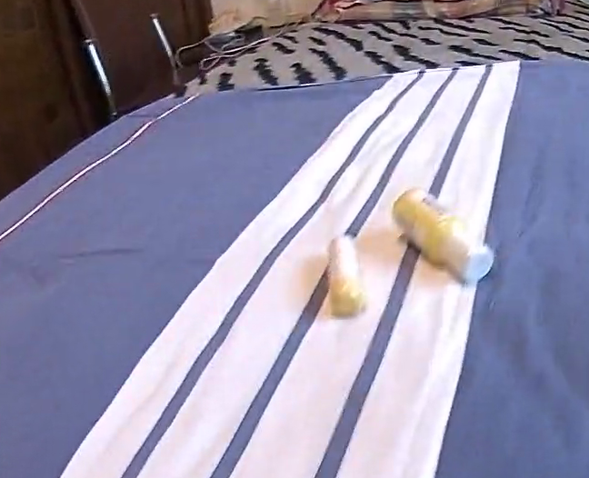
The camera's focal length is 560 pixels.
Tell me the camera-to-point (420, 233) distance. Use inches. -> 13.9
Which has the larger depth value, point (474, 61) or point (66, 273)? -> point (474, 61)
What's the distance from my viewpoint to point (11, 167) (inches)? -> 58.6
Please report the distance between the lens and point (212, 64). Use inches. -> 65.9
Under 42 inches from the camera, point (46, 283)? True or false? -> True
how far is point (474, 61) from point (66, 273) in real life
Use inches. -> 28.4
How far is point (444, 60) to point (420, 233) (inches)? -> 27.6
